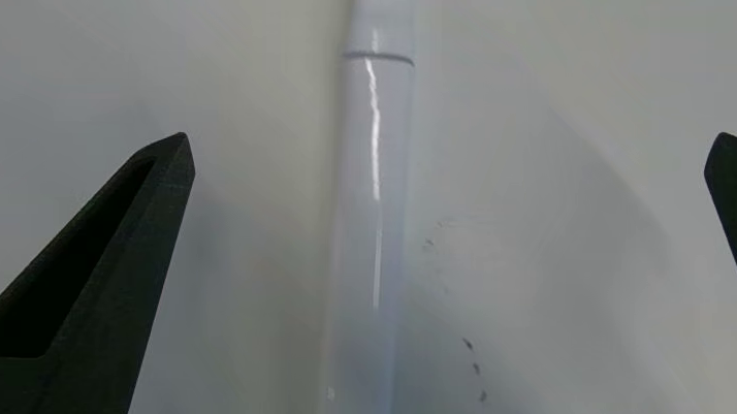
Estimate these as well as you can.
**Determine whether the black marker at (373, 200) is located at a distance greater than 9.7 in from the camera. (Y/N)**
N.

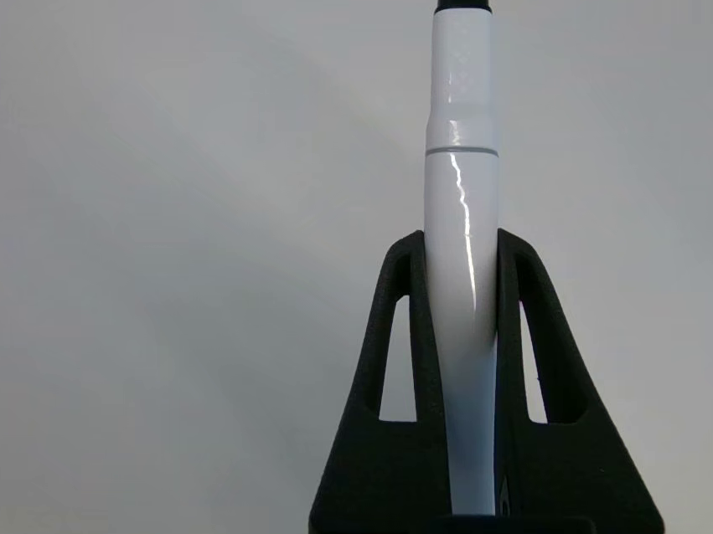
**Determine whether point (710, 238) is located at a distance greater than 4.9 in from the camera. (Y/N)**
Y.

